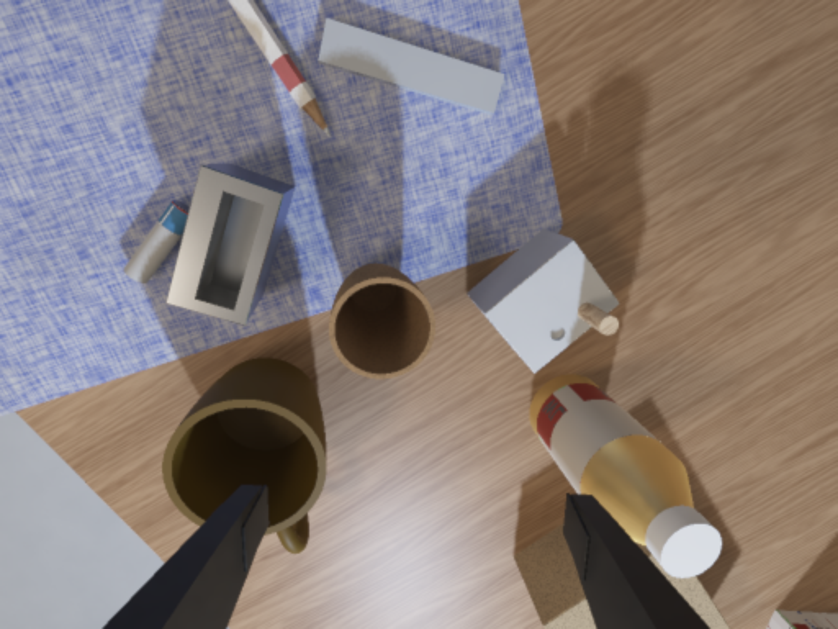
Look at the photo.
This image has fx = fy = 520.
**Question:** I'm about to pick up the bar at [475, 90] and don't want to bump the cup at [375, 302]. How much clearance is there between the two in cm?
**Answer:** 9.8 centimetres

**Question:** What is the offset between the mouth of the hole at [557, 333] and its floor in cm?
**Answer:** 0.4 centimetres

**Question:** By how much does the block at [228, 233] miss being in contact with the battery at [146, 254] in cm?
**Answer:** 0.9 centimetres

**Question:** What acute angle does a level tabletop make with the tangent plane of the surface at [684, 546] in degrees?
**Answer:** 0 deg

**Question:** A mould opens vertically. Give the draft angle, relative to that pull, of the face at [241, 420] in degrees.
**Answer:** 90 deg

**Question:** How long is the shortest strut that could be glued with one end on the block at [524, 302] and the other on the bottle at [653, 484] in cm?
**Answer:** 3.9 centimetres

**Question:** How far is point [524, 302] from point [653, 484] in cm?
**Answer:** 11.4 centimetres

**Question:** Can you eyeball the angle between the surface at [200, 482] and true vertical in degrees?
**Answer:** 4 deg

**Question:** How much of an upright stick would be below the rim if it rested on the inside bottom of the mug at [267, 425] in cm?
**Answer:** 7.1 centimetres

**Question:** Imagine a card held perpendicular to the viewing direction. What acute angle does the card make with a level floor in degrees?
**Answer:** 19 deg

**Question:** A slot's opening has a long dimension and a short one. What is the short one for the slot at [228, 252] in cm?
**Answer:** 1.9 centimetres

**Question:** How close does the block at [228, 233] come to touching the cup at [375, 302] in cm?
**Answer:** 3.8 centimetres

